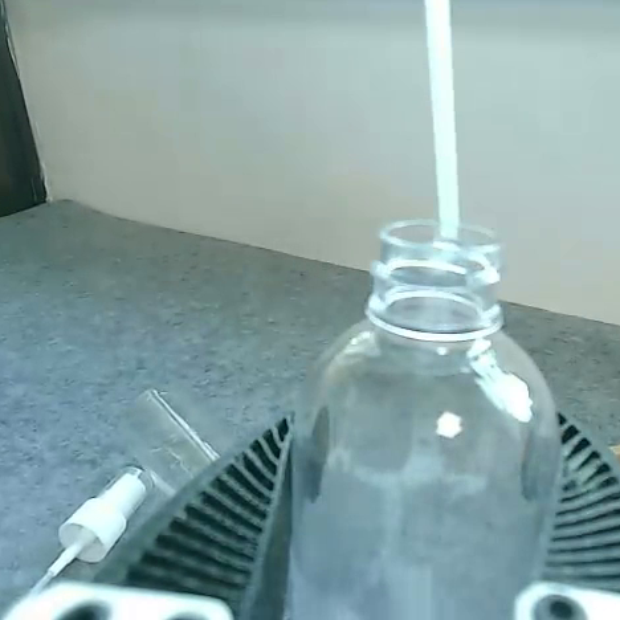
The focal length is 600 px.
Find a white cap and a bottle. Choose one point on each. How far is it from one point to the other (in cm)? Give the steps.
White cap: at (97, 523), depth ≈ 26.1 cm
Bottle: at (427, 457), depth ≈ 9.3 cm
Offset across the image ≈ 15.0 cm
Depth offset = 26.1 − 9.3 = 16.8 cm
Straight-line distance = √(offset across the image² + depth offset²) = √(15.0² + 16.8²) = 22.5 cm
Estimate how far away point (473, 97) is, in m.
0.447
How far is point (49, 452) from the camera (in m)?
0.328
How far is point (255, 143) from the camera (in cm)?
56.0
